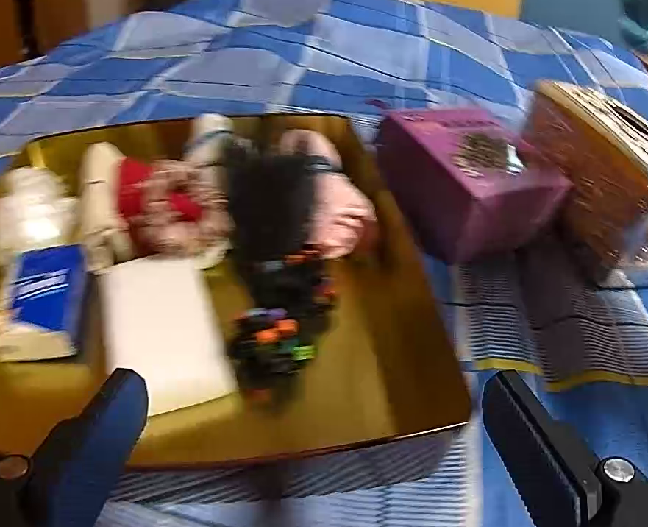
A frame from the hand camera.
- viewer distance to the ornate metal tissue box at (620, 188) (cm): 26
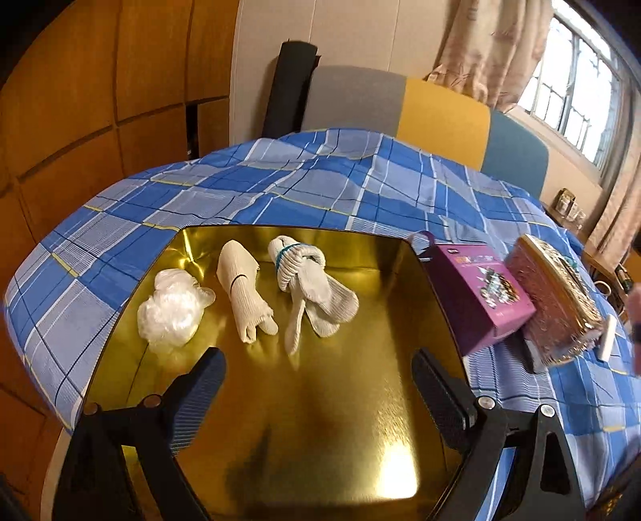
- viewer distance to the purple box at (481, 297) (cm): 20
